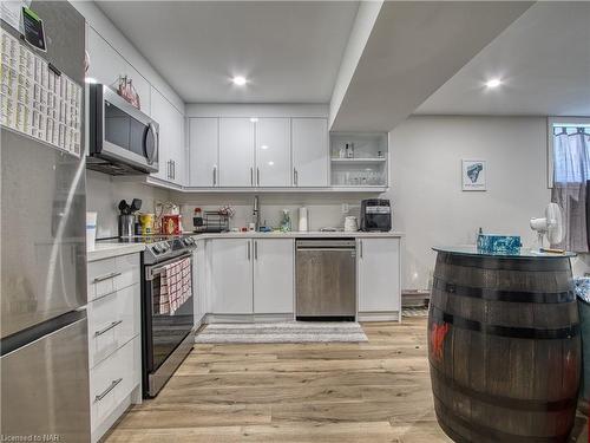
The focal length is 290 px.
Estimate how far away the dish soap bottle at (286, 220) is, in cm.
354.9
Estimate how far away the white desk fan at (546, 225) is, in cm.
149.9
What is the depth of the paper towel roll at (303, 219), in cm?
350.6
